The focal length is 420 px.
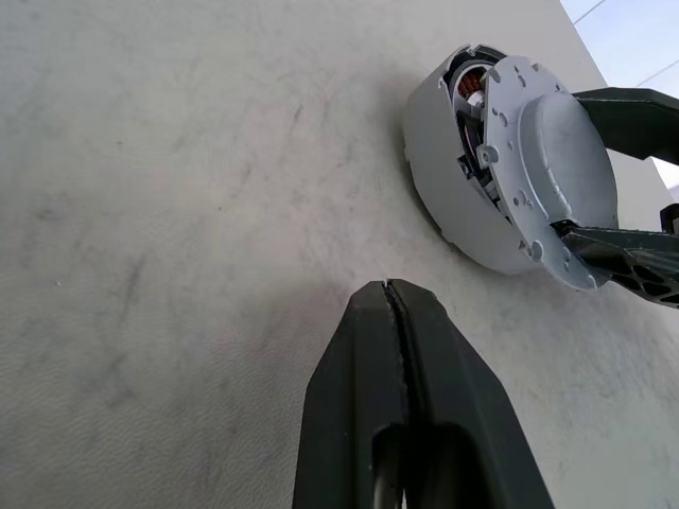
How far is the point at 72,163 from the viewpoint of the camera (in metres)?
0.092

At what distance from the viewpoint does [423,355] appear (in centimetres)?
6.5

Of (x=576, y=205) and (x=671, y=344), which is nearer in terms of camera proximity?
(x=576, y=205)

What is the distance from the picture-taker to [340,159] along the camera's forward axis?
5.67 inches

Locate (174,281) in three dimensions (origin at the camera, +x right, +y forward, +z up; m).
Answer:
(-0.038, 0.095, -0.006)

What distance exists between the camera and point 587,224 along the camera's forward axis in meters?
0.143

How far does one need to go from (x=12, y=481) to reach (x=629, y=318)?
0.283 meters

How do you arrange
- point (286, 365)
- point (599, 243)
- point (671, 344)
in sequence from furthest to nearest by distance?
point (671, 344) → point (599, 243) → point (286, 365)

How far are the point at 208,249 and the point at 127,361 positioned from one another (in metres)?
0.032

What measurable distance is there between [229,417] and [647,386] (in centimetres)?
23.2

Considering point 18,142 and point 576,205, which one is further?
point 576,205

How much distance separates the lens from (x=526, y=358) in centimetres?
16.2

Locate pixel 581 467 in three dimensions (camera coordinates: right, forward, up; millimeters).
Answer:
(92, 157, -80)

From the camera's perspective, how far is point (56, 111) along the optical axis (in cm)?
9.5

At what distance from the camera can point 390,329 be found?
0.072m

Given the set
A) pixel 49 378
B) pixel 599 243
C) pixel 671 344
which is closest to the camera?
pixel 49 378

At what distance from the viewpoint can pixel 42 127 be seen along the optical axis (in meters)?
0.092

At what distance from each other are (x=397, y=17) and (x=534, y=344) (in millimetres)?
172

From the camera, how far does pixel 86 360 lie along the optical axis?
8.0 centimetres

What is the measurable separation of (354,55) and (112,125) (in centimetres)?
11.0

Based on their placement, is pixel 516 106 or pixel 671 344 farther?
pixel 671 344

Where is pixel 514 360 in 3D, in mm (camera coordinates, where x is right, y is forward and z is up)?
(66, 158, -39)

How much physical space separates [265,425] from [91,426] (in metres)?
0.034
